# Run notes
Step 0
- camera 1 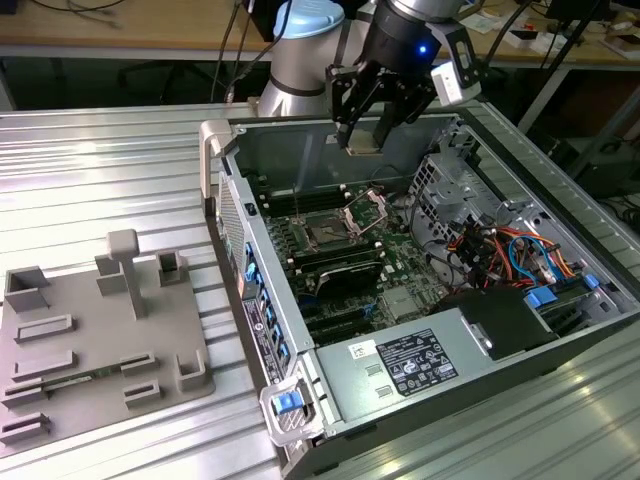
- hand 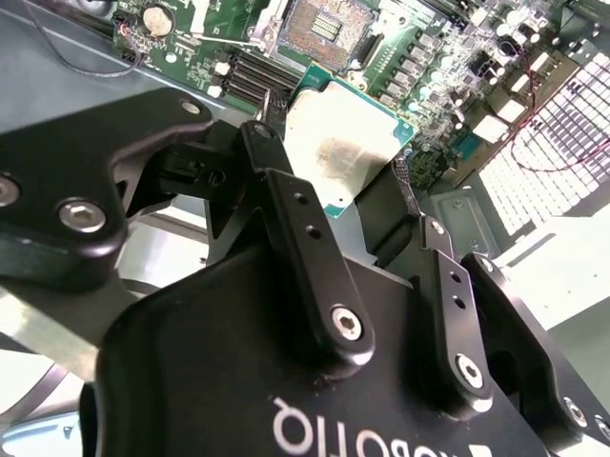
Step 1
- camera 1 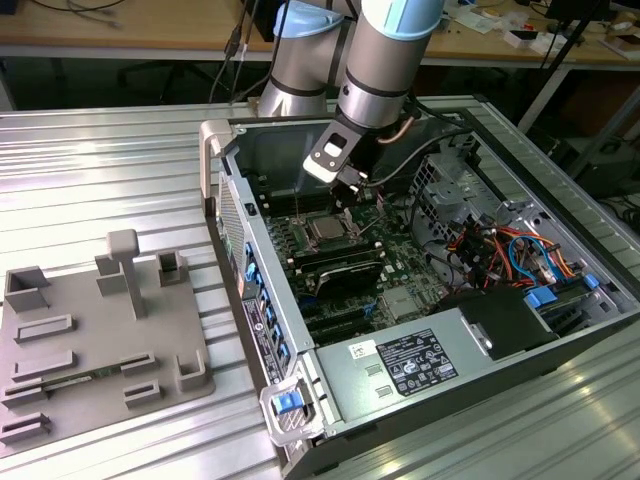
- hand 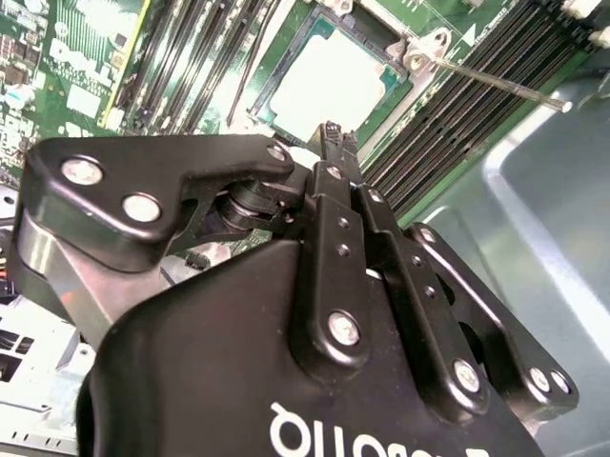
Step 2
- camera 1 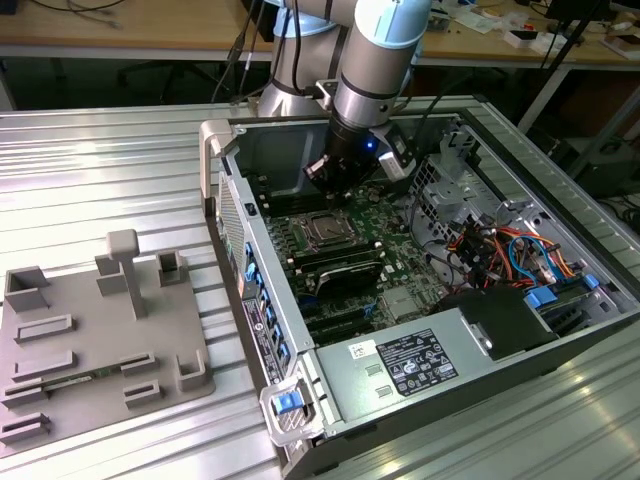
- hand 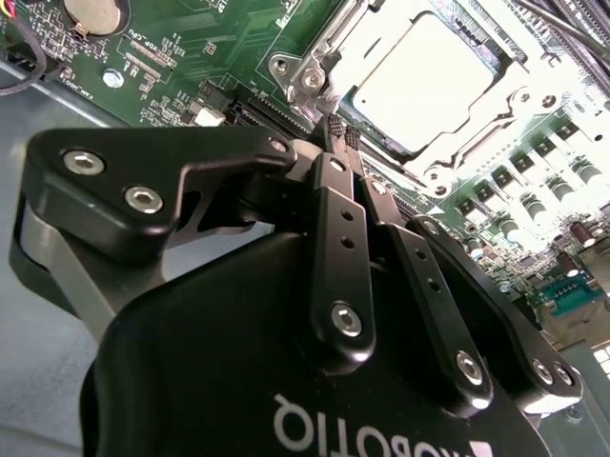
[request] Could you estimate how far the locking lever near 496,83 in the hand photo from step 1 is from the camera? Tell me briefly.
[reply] Roughly 133 millimetres.
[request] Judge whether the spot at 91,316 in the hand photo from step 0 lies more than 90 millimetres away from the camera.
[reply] no
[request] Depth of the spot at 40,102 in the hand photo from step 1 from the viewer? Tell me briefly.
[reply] That's 179 millimetres.
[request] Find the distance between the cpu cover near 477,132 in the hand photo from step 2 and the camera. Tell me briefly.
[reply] Approximately 156 millimetres.
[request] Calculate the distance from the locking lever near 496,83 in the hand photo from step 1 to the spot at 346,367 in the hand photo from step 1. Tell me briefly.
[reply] 119 millimetres or so.
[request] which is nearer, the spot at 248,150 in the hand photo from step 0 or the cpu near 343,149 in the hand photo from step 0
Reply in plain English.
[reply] Going with the spot at 248,150 in the hand photo from step 0.
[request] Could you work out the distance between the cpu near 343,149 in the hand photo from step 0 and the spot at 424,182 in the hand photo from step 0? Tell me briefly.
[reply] Around 245 millimetres, point to point.
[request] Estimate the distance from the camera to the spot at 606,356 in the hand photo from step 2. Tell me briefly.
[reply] The depth is 191 millimetres.
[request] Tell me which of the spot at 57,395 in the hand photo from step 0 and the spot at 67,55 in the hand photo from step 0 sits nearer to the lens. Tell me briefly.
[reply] the spot at 67,55 in the hand photo from step 0
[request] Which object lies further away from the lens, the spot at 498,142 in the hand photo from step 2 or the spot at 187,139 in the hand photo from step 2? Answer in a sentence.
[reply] That would be the spot at 498,142 in the hand photo from step 2.
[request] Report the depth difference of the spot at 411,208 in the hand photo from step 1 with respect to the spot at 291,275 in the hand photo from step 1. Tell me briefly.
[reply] The gap is 139 millimetres.
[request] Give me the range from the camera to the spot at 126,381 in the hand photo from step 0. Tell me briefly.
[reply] Roughly 53 millimetres.
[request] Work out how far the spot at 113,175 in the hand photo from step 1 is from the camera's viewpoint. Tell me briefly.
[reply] Roughly 76 millimetres.
